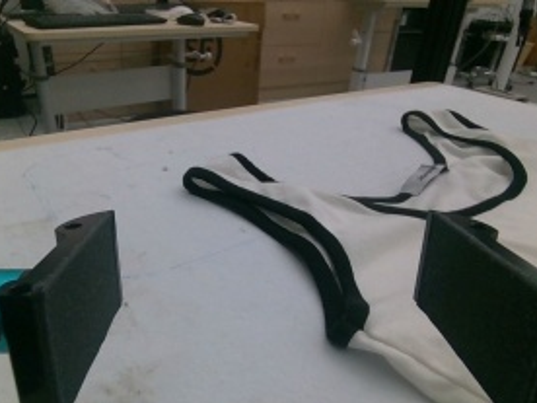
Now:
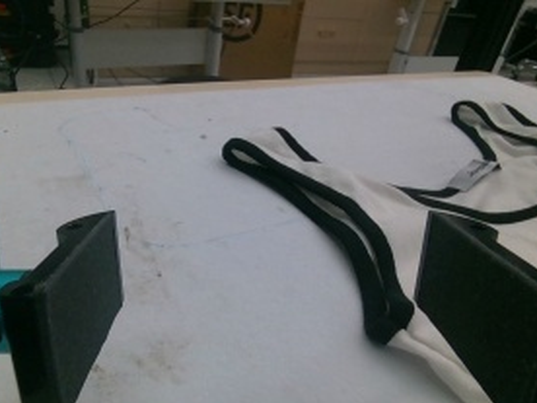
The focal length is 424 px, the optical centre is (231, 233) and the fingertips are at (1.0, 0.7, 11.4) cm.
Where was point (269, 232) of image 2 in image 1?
[231, 253]
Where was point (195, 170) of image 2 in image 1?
[158, 201]
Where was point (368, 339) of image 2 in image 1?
[330, 343]
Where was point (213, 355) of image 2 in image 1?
[180, 375]
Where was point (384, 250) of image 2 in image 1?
[341, 258]
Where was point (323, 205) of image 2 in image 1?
[282, 221]
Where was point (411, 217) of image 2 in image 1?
[366, 224]
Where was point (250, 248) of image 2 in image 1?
[213, 270]
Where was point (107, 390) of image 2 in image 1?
out of view
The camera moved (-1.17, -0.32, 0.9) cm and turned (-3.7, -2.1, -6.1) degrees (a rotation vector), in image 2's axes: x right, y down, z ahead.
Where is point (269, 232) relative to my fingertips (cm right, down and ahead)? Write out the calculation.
In image 1: (231, 253)
Lens distortion: small
Without the rotation = (231, 253) rotated by (3.7, 2.1, 6.1) degrees = (246, 226)
Shift in x = 246 − 269 = -23 px
Pixels from centre = 246 − 231 = 15 px
Depth = (focal length × move right − pixels from centre × move ahead) ÷ shift = (424 × (-1.17) − 15 × 0.9) ÷ (-23) = (-496.08 − 13.5) ÷ (-23) = -509.58 ÷ (-23) = 22.2 cm
Right of the camera = (x − centre x) × depth ÷ focal length = (269 − 231) × 22.2 ÷ 424 = 2.0 cm
Down from the camera = (y − centre y) × depth ÷ focal length = (232 − 233) × 22.2 ÷ 424 = -0.1 cm
From the fingertips = (right, down, depth) − fingertips = (2.0, -0.1, 22.2) − (1.0, 0.7, 11.4) = (1.0, -0.8, 10.8) cm
Between the fingers? no
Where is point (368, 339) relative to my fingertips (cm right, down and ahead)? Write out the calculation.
In image 1: (330, 343)
Lens distortion: small
Without the rotation = (330, 343) rotated by (3.7, 2.1, 6.1) degrees = (334, 326)
Shift in x = 334 − 368 = -34 px
Pixels from centre = 334 − 231 = 103 px
Depth = (focal length × move right − pixels from centre × move ahead) ÷ shift = (424 × (-1.17) − 103 × 0.9) ÷ (-34) = (-496.08 − 92.7) ÷ (-34) = -588.78 ÷ (-34) = 17.3 cm
Right of the camera = (x − centre x) × depth ÷ focal length = (368 − 231) × 17.3 ÷ 424 = 5.6 cm
Down from the camera = (y − centre y) × depth ÷ focal length = (339 − 233) × 17.3 ÷ 424 = 4.3 cm
From the fingertips = (right, down, depth) − fingertips = (5.6, 4.3, 17.3) − (1.0, 0.7, 11.4) = (4.6, 3.6, 5.9) cm
Between the fingers? no
